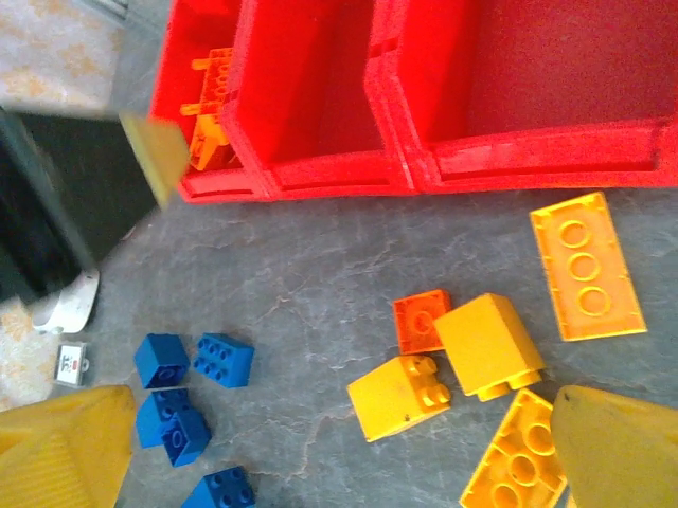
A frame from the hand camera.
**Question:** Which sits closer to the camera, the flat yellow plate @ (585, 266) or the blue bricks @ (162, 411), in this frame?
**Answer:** the flat yellow plate

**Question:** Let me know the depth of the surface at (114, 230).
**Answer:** approximately 15 centimetres

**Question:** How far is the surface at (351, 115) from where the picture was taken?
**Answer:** approximately 31 centimetres

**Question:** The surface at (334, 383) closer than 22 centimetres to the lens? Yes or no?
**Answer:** no

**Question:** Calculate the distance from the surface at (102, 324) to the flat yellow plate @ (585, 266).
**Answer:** approximately 54 centimetres

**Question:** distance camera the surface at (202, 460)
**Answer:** approximately 35 centimetres

